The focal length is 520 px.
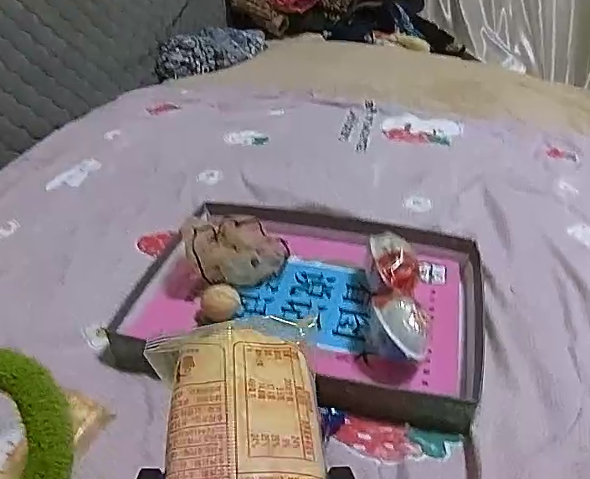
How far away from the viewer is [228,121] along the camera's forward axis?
2.870 feet

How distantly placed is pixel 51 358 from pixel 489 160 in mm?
675

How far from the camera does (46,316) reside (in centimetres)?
44.9

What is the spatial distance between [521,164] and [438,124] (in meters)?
0.191

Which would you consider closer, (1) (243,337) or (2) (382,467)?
(1) (243,337)

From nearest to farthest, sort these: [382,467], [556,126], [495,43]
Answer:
[382,467], [556,126], [495,43]

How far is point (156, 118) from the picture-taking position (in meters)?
0.896

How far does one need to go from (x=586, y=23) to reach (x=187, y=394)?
279.5 cm

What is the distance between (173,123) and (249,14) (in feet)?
3.533

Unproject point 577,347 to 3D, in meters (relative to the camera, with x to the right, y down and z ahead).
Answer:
(0.266, 0.087, 0.423)

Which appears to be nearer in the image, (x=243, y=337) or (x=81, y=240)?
(x=243, y=337)

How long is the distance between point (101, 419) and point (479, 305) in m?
0.334

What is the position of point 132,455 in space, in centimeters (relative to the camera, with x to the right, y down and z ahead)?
(-11.3, 14.8, 32.3)

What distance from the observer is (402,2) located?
6.822ft

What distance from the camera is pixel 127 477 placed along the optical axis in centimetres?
30.6

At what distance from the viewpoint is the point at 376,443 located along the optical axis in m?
0.342

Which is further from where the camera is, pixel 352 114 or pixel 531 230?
pixel 352 114

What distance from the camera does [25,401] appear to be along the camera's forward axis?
0.142 metres

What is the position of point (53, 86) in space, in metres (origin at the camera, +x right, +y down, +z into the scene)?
(-0.490, -0.345, 0.971)

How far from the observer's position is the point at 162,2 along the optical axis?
4.408 ft

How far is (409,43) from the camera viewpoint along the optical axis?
1.885 meters

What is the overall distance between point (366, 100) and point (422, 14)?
5.402 ft

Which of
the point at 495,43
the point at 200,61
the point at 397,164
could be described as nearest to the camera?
the point at 397,164
